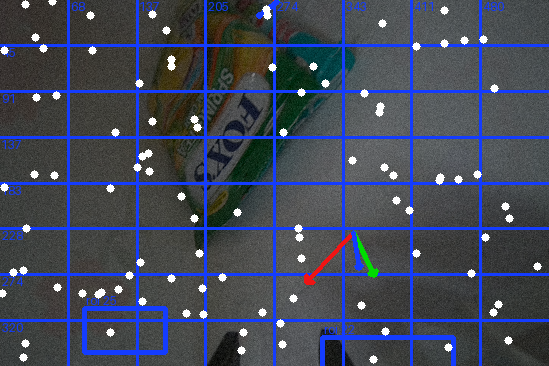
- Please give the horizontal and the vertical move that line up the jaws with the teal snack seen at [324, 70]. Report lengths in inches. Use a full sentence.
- Depth aside, aligning with the teal snack seen at [324, 70] needs a move of 1.1 in right and 3.3 in up.
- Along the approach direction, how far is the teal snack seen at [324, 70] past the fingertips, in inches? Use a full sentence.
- Looking down the gripper's axis, the fingertips are behind the teal snack seen at [324, 70] by 4.0 in.
